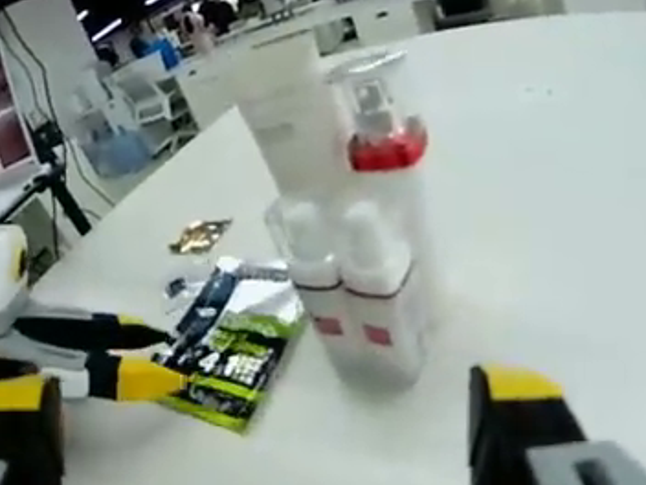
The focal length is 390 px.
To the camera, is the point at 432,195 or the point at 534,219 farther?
the point at 432,195

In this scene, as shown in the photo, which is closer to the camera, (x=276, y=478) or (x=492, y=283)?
(x=276, y=478)

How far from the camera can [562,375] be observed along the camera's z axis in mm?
178

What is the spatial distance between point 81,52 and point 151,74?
4.811 feet

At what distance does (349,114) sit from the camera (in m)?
0.183

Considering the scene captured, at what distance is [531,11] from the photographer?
99.23 inches

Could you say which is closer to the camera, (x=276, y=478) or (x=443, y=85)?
(x=276, y=478)

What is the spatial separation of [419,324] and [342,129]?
0.110 m

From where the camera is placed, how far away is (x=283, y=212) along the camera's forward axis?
0.581 ft

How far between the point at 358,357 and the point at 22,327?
0.752ft

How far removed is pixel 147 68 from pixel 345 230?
3665 mm

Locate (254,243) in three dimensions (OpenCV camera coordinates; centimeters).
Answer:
(-7.0, 0.1, 38.8)

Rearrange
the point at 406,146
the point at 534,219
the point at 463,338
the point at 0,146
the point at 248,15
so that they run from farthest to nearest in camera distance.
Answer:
1. the point at 248,15
2. the point at 0,146
3. the point at 534,219
4. the point at 463,338
5. the point at 406,146

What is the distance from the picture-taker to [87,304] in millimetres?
393

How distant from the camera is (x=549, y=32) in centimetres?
66.9

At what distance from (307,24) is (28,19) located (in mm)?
3385

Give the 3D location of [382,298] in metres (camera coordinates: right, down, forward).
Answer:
(0.027, 0.025, 0.171)

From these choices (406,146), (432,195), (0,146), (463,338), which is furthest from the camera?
(0,146)

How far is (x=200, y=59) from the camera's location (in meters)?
2.687

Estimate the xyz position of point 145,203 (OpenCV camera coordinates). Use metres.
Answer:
(-0.293, -0.063, 0.591)

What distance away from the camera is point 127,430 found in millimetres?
234

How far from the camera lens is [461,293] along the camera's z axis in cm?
25.4

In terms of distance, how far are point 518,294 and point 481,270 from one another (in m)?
0.037
